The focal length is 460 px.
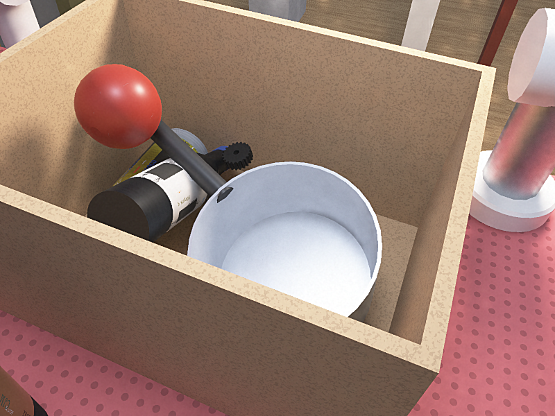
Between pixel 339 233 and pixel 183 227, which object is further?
pixel 183 227

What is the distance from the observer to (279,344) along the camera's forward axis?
0.891 feet

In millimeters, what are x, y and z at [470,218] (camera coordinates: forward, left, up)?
(585, -245, -13)

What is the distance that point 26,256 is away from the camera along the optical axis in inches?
13.33

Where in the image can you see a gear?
(237, 156)

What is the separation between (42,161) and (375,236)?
0.34m

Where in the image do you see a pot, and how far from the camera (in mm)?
[286,229], 510 mm

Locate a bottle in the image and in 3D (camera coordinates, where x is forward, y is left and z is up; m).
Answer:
(153,198), at (0.394, 0.106, 0.008)

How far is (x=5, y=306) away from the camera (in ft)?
1.52

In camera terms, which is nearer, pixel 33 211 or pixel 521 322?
pixel 33 211

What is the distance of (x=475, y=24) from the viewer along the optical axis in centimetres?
239.3

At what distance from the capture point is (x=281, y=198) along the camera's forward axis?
0.49m

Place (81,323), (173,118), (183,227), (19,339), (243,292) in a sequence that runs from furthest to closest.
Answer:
(173,118), (183,227), (19,339), (81,323), (243,292)

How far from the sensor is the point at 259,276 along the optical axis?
0.49m

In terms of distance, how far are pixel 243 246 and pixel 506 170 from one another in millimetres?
320

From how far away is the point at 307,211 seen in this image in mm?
515

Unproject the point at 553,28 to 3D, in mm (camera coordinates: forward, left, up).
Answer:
(425, -254, 165)

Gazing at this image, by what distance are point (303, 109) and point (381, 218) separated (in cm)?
17.1

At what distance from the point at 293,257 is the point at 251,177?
0.336ft

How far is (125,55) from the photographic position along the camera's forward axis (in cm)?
53.9
